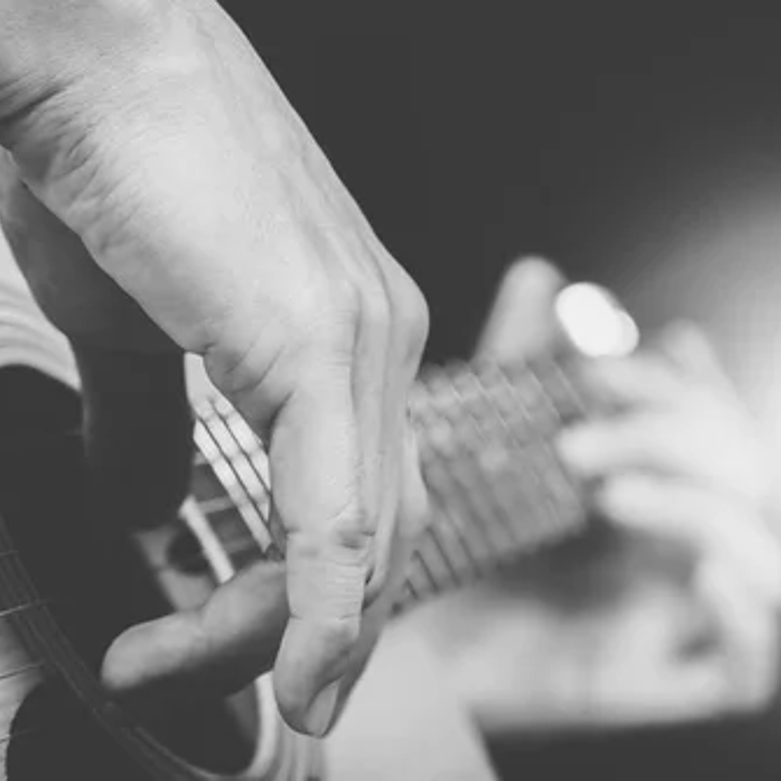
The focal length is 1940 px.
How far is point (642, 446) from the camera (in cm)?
103.3
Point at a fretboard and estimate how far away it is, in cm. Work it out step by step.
Position in the image: (460, 469)
Endpoints: (194, 493), (558, 460)
Size in the image = √((558 − 194)² + (493 − 460)²) = 365 px
Actual size ≈ 17.0 cm
Depth = focal length × actual size ÷ size in the image = 1940 × 17.0 ÷ 365 = 90.4 cm
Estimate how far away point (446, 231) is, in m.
1.155
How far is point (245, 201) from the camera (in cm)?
57.4
